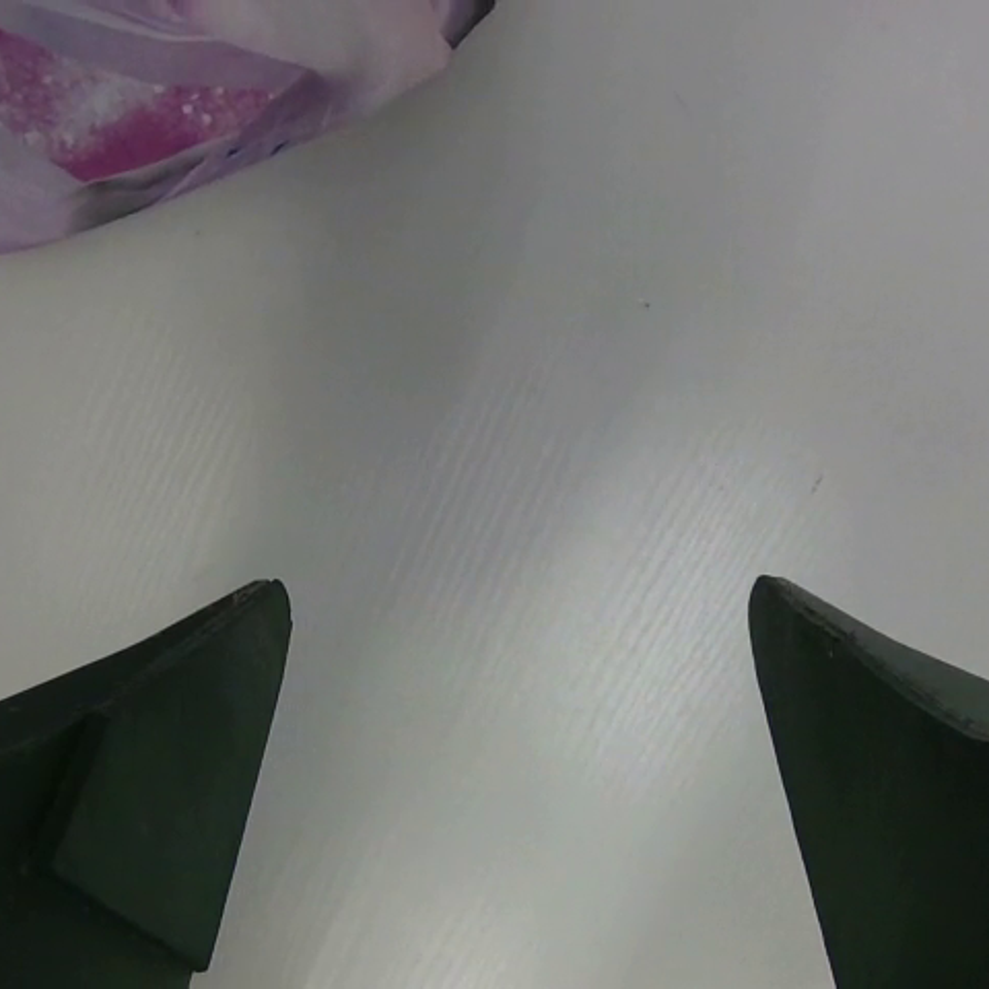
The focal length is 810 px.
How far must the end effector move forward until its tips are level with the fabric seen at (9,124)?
128mm
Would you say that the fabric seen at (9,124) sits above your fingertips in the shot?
yes
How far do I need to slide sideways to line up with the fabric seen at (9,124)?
left 135mm
